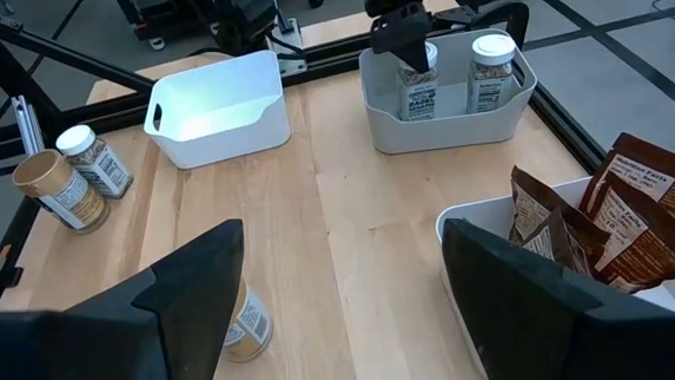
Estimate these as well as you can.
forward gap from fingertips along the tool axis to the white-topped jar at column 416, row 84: 38.3 cm
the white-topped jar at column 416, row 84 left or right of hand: right
